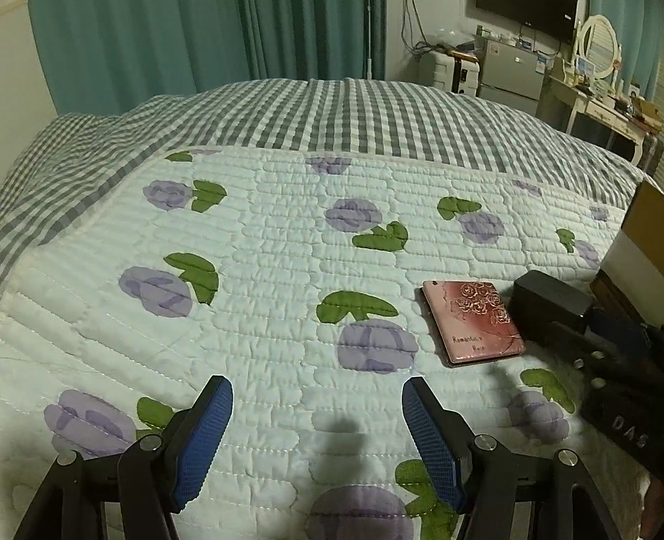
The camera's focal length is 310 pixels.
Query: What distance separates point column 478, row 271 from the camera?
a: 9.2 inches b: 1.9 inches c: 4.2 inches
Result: a
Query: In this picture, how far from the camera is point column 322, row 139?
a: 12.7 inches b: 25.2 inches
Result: a
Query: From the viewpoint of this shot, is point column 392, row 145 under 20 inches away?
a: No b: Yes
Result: b
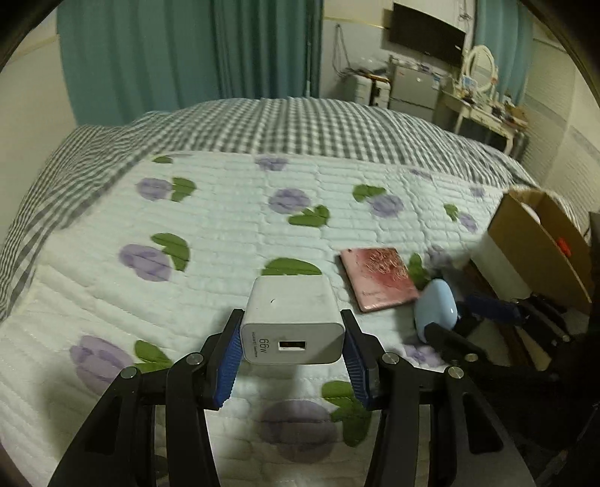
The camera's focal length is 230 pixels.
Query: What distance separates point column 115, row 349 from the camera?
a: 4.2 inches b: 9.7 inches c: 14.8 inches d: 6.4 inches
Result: a
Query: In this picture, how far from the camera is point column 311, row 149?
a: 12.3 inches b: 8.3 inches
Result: a
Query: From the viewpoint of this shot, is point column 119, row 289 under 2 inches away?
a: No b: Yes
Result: a
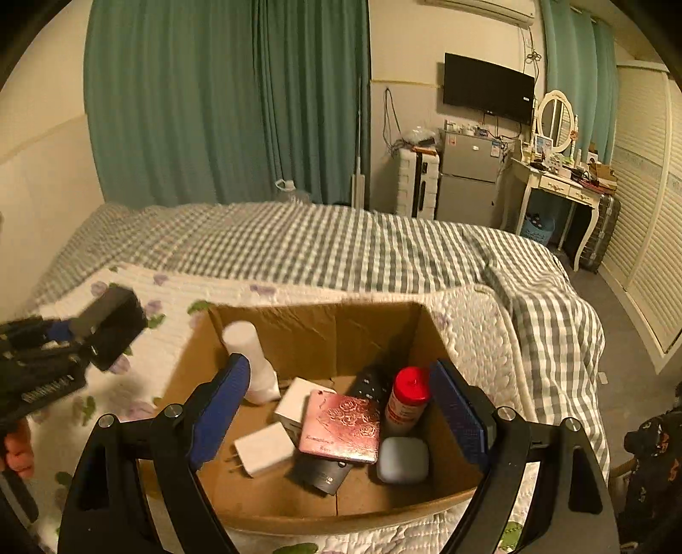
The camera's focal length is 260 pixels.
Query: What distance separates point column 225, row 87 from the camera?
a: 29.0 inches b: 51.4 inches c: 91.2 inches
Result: b
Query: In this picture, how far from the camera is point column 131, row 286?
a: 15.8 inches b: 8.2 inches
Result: a
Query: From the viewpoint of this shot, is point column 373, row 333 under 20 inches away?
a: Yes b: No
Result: a
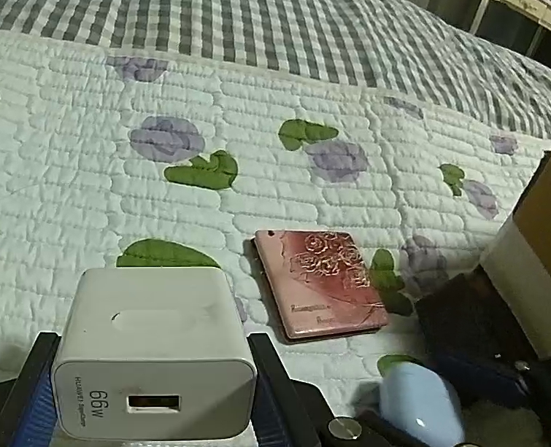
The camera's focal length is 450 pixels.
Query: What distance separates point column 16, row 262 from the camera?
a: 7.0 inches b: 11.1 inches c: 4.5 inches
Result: a
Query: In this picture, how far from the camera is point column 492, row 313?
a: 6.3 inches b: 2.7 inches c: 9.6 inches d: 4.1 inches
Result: c
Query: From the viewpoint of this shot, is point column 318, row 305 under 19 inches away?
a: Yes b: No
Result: a
